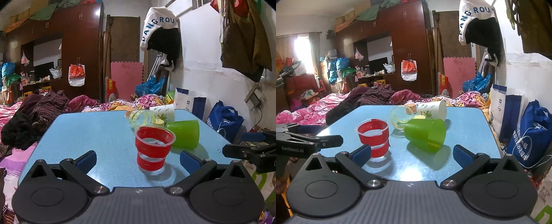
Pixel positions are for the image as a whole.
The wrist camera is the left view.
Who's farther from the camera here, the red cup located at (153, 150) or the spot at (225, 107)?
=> That would be the spot at (225, 107).
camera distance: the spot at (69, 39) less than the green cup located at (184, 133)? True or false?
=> False
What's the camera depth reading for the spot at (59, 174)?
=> 8.1 cm.
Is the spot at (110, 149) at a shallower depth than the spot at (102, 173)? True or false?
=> False
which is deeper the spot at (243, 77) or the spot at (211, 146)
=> The spot at (243, 77).
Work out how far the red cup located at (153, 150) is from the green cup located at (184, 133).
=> approx 13.0 cm
